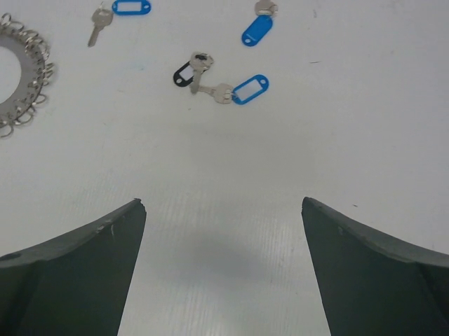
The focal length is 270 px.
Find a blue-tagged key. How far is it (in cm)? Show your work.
Pixel: (256, 85)
Endpoints: (233, 100), (267, 79)
Span in pixels = sqrt((267 - 233)^2 + (100 - 79)^2) = 40 px
Actual span ≈ 4.8 cm
Depth = focal length * actual span / span in pixels = 270 * 4.8 / 40 = 32.4 cm
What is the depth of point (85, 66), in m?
0.325
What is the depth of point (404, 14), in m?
0.337
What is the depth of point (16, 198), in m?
0.296
